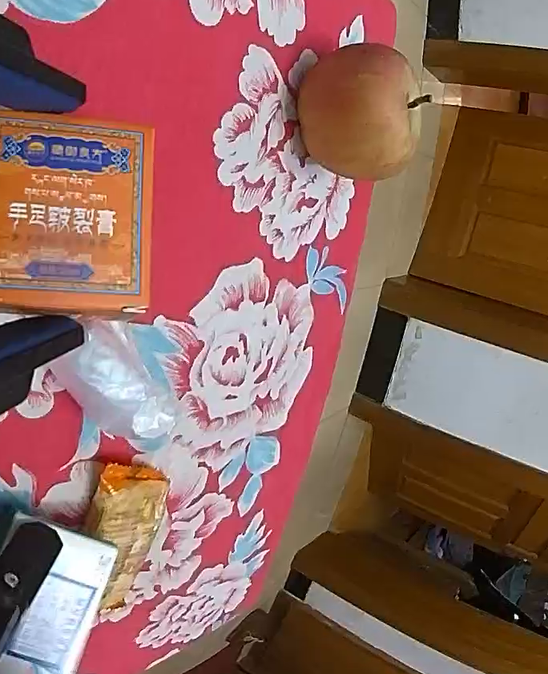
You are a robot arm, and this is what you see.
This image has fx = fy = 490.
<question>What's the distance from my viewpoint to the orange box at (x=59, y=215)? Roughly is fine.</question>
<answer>4 in</answer>
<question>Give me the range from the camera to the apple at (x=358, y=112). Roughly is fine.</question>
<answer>8 in</answer>
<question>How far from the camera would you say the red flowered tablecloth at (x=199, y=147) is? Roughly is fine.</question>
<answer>8 in</answer>
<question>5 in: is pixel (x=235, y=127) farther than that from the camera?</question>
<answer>Yep</answer>
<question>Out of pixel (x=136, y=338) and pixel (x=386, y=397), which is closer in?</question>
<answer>Pixel (x=136, y=338)</answer>
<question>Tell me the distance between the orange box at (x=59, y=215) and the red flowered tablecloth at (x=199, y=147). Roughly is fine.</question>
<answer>4 in</answer>
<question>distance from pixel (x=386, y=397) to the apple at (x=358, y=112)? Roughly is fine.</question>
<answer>67 in</answer>
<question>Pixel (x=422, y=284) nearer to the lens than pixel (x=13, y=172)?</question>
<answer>Nope</answer>
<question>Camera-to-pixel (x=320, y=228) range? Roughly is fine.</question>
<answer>11 in</answer>
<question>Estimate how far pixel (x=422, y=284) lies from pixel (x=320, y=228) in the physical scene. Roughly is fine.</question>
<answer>64 in</answer>
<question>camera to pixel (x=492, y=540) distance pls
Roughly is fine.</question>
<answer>86 in</answer>
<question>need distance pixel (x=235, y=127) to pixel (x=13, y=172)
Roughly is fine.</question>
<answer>5 in</answer>
